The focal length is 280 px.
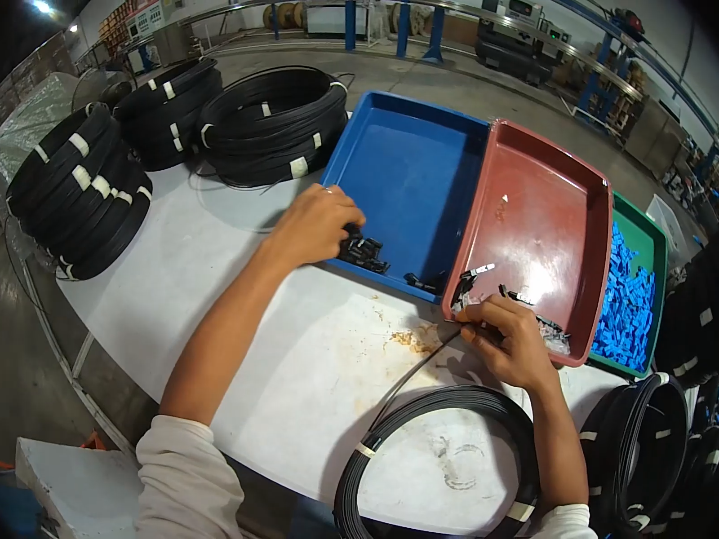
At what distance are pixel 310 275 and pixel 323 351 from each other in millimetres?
116

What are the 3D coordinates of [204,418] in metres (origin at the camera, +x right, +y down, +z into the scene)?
(-0.167, 0.162, 0.233)

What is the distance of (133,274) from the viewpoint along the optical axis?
1.241 feet

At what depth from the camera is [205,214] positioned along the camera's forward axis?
458 mm

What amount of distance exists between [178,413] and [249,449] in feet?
0.36

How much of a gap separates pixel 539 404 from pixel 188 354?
0.39m

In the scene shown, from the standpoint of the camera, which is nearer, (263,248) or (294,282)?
(263,248)

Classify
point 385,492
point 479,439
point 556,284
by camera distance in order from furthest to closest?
point 556,284, point 479,439, point 385,492

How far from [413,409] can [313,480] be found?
0.15m

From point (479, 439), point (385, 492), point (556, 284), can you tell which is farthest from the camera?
point (556, 284)

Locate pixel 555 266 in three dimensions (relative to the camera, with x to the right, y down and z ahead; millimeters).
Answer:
(324, -5, 373)

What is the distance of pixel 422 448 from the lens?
0.29 m

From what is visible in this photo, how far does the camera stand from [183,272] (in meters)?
0.39

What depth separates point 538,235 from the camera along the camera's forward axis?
0.38 m

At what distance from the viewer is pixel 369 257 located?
16.01 inches

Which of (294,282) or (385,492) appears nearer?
(385,492)

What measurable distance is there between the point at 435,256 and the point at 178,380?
374 mm

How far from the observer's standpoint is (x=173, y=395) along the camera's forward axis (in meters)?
0.22

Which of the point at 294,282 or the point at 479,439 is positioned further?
the point at 294,282

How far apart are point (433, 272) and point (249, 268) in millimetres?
252

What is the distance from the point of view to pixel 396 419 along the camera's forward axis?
272 mm

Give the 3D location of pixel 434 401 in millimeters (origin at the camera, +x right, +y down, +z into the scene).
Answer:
(86, 149, 280)

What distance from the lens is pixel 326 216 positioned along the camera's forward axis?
1.067 feet
